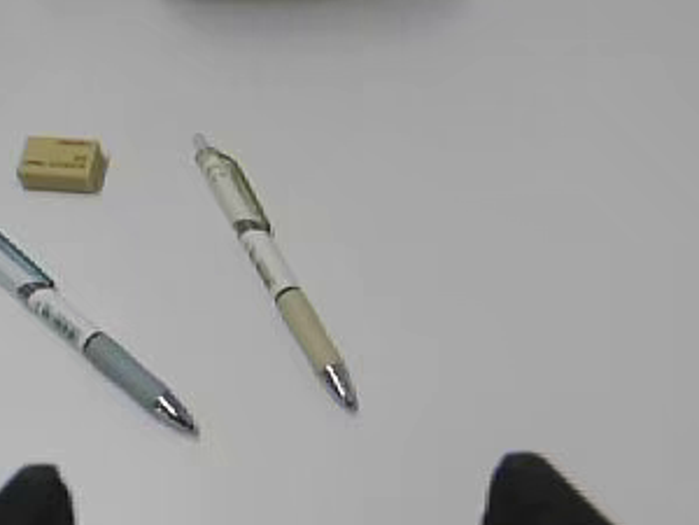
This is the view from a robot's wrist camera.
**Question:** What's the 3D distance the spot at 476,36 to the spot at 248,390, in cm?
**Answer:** 20.9 centimeters

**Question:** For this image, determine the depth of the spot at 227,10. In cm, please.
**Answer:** 54.5 centimeters

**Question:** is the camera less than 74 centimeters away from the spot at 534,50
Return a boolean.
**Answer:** True

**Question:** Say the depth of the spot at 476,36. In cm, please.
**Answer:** 53.3 centimeters

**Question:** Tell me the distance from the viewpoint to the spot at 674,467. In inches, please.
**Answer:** 16.1 inches

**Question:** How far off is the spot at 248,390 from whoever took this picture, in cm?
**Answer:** 42.6 centimeters

